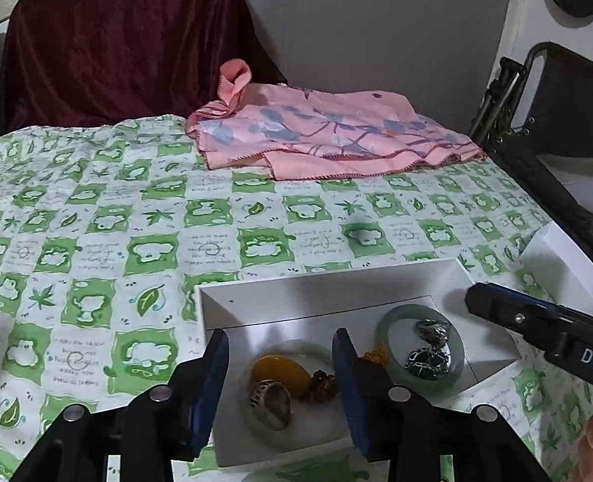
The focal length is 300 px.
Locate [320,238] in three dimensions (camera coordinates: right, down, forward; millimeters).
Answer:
(21, -2, 266)

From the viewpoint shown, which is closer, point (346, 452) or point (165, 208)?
point (346, 452)

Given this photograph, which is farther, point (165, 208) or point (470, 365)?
point (165, 208)

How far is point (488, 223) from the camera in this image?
1.128ft

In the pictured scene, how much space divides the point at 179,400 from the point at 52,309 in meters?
0.172

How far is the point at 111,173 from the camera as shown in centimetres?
30.3

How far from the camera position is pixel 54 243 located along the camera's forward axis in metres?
0.210

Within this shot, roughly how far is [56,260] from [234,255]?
0.160 meters

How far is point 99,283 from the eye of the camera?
0.623 feet

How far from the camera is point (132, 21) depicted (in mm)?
327

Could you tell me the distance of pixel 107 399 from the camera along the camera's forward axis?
131mm

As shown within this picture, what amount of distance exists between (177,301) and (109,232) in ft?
0.340

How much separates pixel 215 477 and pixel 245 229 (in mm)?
194

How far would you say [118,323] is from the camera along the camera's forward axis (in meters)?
0.171

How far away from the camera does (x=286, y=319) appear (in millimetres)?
194

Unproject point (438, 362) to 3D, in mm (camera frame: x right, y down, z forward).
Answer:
(97, 80, 177)

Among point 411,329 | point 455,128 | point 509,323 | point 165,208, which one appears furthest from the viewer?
point 455,128

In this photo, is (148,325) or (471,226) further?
(471,226)

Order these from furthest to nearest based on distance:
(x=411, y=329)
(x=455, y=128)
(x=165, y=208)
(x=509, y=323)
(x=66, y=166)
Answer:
(x=455, y=128)
(x=66, y=166)
(x=165, y=208)
(x=411, y=329)
(x=509, y=323)

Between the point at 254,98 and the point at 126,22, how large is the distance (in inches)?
11.37

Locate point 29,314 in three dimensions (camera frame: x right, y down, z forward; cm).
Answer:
(-20.0, 5.1, 15.4)

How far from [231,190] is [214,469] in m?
0.248

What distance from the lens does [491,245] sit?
307 mm
